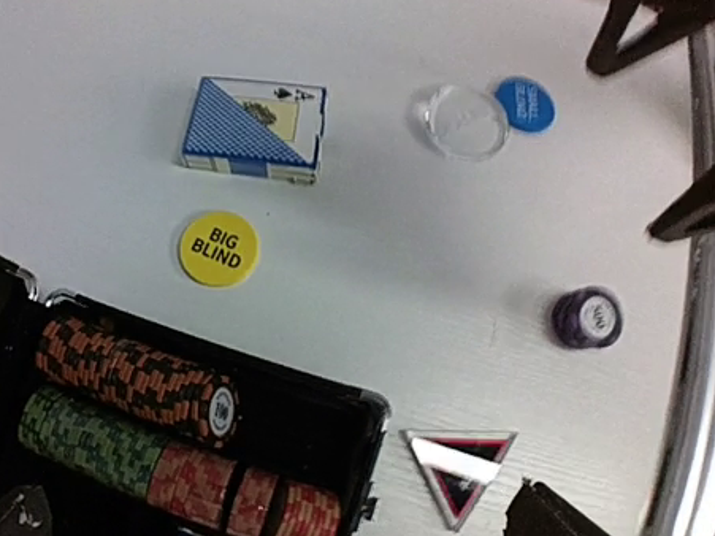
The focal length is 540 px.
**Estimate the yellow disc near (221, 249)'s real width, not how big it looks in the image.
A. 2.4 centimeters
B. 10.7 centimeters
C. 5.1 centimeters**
C

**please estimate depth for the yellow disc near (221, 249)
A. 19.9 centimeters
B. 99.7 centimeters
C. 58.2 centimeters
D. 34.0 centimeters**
D

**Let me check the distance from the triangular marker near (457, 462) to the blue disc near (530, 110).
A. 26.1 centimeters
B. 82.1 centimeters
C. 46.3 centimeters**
A

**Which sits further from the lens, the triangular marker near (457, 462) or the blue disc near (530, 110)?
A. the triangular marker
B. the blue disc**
B

